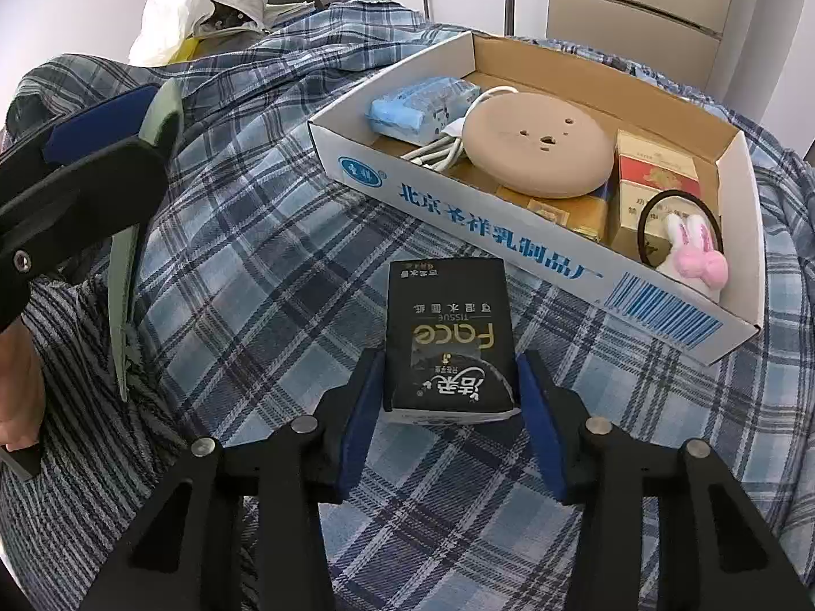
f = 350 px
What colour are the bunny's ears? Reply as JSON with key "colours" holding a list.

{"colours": ["white", "pink"]}

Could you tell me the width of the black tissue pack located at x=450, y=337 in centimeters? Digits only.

4.6

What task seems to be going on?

Packing small items into a box

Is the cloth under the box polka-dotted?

No, the cloth has a plaid pattern.

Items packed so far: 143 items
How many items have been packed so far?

So far, 143 items have been packed.

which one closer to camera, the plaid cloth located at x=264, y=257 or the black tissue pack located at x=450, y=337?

black tissue pack

